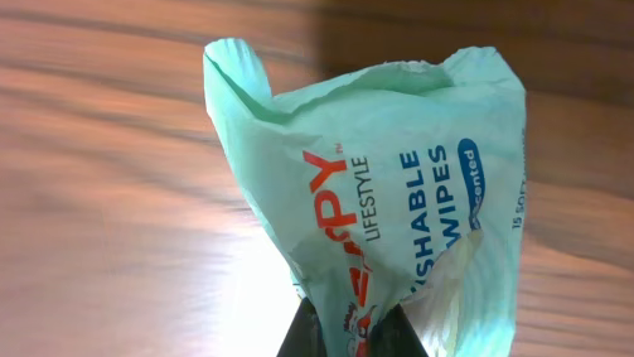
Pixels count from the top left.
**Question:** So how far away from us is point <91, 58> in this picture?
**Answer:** 0.123 metres

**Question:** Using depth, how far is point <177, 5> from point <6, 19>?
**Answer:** 0.052 metres

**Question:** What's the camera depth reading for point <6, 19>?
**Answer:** 0.123 metres

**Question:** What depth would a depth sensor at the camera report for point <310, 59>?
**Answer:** 0.115 metres

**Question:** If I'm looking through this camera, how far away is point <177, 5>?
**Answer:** 0.116 metres

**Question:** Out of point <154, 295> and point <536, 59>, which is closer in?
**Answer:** Point <536, 59>

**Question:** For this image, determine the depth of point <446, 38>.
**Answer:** 0.109 metres

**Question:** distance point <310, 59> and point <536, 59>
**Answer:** 0.062 metres

